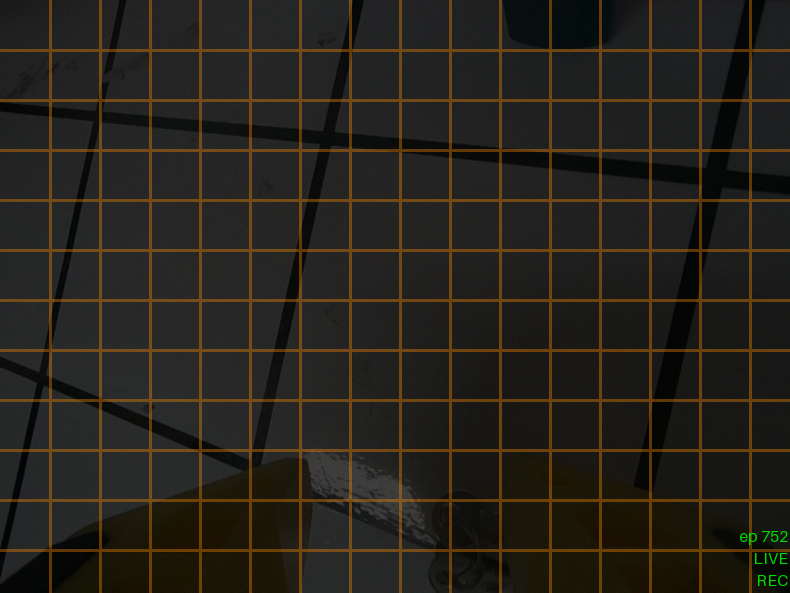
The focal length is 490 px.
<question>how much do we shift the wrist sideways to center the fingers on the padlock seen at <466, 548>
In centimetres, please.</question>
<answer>Right: 1.6 cm.</answer>
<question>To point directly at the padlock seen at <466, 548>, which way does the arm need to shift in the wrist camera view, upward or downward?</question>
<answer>Down.</answer>
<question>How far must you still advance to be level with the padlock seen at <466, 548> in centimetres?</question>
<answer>1.2 cm.</answer>
